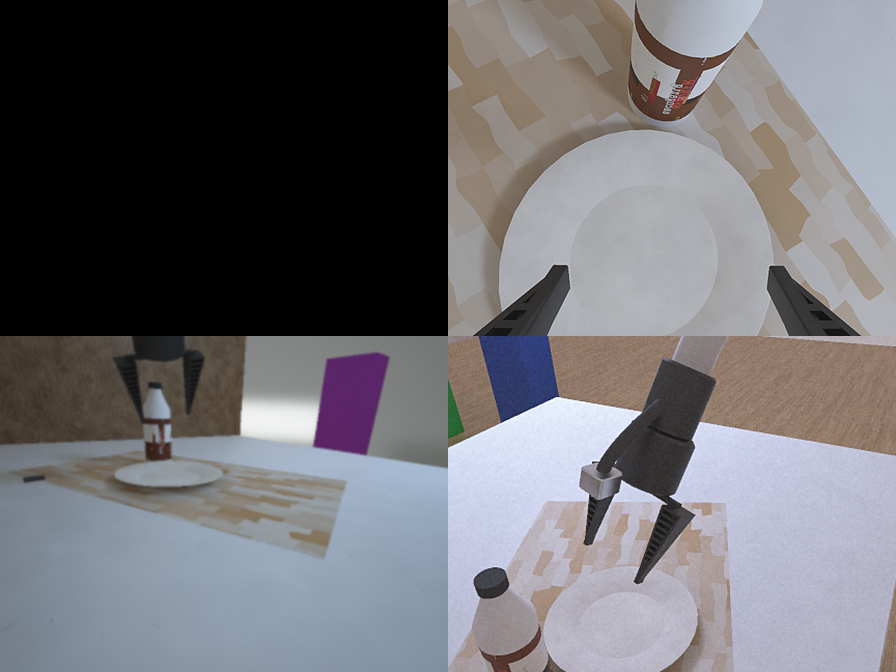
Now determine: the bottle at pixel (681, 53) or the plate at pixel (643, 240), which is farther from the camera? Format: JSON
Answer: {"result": "plate"}
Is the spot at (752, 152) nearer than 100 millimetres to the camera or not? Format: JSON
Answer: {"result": false}
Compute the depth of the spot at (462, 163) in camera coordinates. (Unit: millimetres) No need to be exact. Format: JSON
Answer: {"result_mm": 213}
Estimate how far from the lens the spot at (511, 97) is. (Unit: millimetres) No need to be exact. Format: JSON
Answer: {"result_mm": 229}
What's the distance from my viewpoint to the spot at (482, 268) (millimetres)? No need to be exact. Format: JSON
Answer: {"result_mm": 202}
